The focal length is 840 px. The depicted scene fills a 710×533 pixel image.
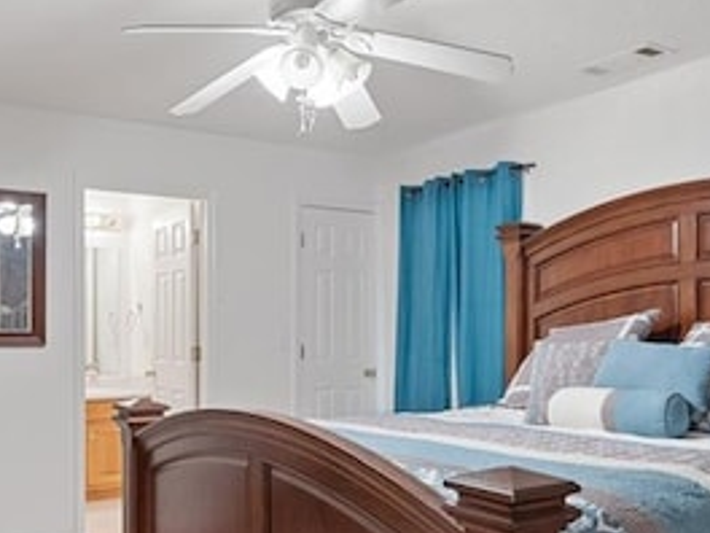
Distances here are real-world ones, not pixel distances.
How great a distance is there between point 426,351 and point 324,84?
2829 millimetres

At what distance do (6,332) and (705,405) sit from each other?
11.2 ft

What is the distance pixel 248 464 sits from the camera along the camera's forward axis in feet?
8.50

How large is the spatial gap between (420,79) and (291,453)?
7.97 feet

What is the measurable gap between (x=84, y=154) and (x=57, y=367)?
121 centimetres

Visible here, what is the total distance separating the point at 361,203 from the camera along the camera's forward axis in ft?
19.3

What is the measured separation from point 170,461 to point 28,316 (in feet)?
5.98

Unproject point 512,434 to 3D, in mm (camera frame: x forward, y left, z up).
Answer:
(3066, -562, -616)

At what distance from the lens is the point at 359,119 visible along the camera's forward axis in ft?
10.5

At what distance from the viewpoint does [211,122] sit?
497 centimetres

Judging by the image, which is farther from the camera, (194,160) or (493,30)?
(194,160)

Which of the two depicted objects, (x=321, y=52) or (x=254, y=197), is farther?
(x=254, y=197)

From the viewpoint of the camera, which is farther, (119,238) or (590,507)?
(119,238)

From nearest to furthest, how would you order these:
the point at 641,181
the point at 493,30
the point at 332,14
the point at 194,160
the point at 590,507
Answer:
the point at 590,507 → the point at 332,14 → the point at 493,30 → the point at 641,181 → the point at 194,160

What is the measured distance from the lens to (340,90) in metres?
2.80

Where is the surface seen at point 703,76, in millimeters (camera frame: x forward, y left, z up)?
(4060, -1561, 839)

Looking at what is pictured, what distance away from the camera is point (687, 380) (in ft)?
10.3

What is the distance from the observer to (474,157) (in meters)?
5.24

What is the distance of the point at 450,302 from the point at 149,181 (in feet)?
6.35

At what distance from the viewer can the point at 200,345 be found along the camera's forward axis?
519 cm

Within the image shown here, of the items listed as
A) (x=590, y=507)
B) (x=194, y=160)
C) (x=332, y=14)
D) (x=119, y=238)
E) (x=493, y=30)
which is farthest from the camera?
(x=119, y=238)

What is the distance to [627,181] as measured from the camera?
435cm

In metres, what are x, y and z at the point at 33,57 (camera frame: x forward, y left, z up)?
(3.77, 1.44, 0.92)
